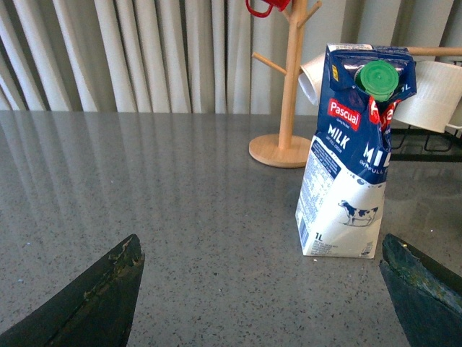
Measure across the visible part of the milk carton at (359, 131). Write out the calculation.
Real size ≈ 19.9 cm
Endpoints: (336, 256), (375, 46)
Apparent size = sqrt((375 - 336)^2 + (256 - 46)^2) = 214 px
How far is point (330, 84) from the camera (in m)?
0.26
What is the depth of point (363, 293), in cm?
26.6
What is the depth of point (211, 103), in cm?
72.4
